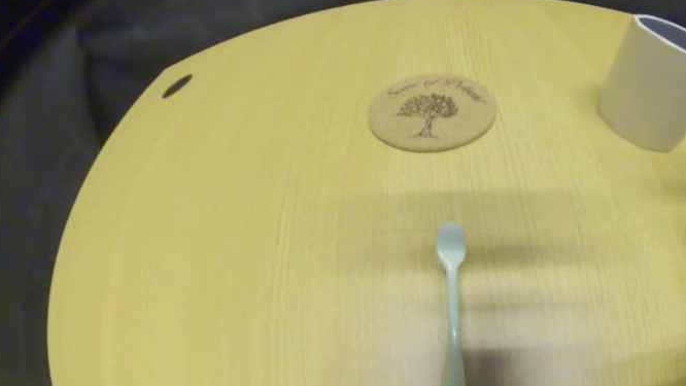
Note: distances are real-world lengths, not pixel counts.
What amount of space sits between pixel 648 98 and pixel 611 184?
0.264 feet

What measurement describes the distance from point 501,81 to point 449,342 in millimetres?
245

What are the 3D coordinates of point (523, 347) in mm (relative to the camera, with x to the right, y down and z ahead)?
(88, 88, 128)

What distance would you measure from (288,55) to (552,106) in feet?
1.058

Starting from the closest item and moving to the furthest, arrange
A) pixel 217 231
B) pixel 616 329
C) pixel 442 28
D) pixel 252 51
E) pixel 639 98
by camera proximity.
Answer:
pixel 616 329 < pixel 639 98 < pixel 217 231 < pixel 442 28 < pixel 252 51

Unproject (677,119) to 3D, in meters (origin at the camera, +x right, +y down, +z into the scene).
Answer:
(0.214, -0.081, 0.133)

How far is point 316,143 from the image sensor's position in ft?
0.856

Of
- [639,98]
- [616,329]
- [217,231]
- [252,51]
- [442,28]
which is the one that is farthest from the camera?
[252,51]

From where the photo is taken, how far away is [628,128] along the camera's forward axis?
0.172 m

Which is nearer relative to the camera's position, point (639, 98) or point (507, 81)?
point (639, 98)

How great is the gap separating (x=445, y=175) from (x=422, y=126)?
0.169 feet

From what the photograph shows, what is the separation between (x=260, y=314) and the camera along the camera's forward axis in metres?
0.191

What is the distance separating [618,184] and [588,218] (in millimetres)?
44

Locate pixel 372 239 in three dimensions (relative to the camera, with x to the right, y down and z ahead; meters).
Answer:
(0.017, 0.031, 0.194)

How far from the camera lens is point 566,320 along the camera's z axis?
5.01 inches

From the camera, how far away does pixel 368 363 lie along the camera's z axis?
0.151 m

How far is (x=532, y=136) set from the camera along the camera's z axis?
0.673 ft

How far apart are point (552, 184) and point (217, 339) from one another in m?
0.252

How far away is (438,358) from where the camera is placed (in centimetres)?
14.0

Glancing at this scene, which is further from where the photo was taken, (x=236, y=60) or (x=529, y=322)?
(x=236, y=60)

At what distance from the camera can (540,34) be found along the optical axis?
30.2 cm

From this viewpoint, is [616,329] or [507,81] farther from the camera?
[507,81]

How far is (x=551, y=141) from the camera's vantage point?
0.649 feet
